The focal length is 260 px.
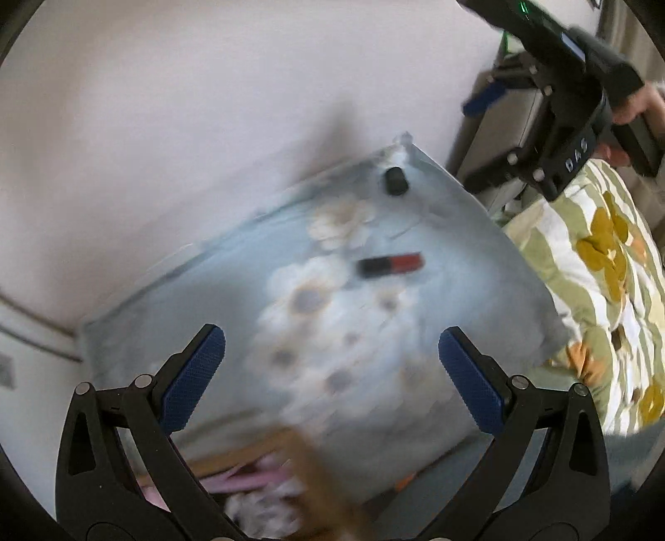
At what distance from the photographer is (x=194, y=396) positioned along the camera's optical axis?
7.9 cm

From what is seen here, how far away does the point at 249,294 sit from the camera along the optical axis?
0.314 metres

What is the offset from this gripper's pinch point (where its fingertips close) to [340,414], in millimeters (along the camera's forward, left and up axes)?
(113, -10, -117)

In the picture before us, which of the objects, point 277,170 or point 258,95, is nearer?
point 258,95

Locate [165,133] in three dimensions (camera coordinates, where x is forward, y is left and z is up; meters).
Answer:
(0.208, 0.184, 0.154)

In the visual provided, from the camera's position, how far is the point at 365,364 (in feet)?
0.882

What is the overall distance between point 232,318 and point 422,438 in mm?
268

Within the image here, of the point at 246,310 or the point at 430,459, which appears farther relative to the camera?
the point at 246,310

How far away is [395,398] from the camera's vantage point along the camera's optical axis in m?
0.250

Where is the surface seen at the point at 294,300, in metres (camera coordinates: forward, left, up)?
(0.309, 0.045, -0.034)

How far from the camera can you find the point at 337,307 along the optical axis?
0.302 metres

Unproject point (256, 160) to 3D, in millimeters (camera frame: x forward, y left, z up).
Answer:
(306, 99, 148)

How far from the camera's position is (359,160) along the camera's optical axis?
379 mm

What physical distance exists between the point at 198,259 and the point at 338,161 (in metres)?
0.262

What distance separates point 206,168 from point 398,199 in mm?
278

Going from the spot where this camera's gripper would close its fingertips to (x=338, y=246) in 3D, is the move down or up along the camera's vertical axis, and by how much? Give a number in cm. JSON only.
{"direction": "up", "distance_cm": 7.0}

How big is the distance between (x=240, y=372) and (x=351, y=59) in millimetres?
408

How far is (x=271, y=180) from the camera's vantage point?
1.140ft

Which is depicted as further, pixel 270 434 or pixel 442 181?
pixel 442 181

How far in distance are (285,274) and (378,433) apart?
22.3 cm

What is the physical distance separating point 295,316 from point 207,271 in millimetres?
144

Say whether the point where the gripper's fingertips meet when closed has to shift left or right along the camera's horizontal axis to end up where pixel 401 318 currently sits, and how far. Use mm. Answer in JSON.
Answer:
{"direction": "right", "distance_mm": 84}

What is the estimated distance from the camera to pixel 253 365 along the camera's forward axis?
0.273 meters

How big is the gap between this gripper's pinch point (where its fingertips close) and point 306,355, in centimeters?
15.9

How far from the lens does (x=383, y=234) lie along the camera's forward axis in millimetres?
348
